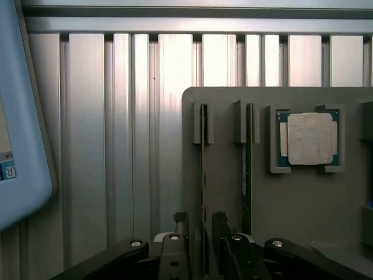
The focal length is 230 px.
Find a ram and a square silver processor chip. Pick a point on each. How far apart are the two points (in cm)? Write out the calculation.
Ram: pixel (203, 168), depth ≈ 18.7 cm
Square silver processor chip: pixel (307, 138), depth ≈ 19.0 cm
Offset in the image plane ≈ 9.1 cm
Depth offset = 19.0 - 18.7 = 0.3 cm
Total distance = sqrt(offset in the image plane^2 + depth offset^2) = sqrt(9.1^2 + 0.3^2) = 9.1 cm
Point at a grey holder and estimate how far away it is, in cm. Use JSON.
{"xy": [227, 192], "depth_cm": 20.2}
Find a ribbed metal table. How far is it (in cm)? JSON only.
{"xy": [134, 145], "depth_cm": 20.7}
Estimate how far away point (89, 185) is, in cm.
20.4
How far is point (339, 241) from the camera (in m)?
0.206
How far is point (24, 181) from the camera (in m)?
0.169
